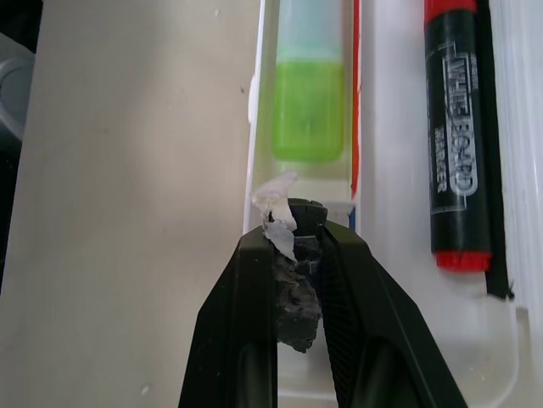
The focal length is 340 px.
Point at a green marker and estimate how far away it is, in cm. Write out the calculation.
Pixel: (310, 70)
Endpoints: (276, 81), (344, 81)
Apparent size = 344 − 276 = 68 px
True size ≈ 2.6 cm
Distance = focal length × true size / apparent size = 340 × 2.6 / 68 = 13.0 cm
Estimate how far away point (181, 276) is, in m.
0.137
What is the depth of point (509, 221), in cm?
11.1
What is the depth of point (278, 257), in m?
0.085
